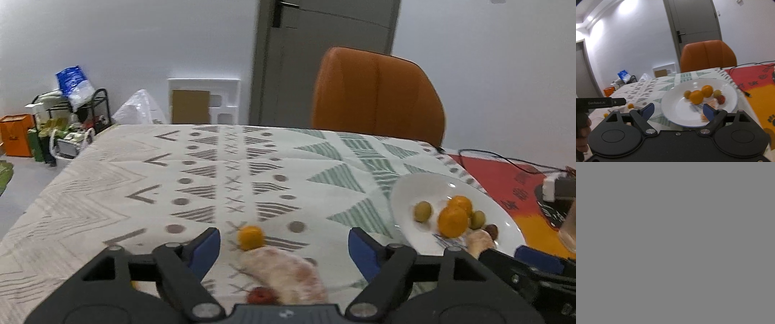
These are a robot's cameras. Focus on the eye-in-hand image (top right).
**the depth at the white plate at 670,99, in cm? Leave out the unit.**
27.8

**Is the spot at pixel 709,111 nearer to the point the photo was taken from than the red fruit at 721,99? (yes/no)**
yes

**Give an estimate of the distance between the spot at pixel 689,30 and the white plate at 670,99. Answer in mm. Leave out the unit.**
1546

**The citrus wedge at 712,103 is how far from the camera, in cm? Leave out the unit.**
21.8

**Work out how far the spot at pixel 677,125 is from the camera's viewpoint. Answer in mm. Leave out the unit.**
210

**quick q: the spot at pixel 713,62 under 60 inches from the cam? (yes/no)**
yes

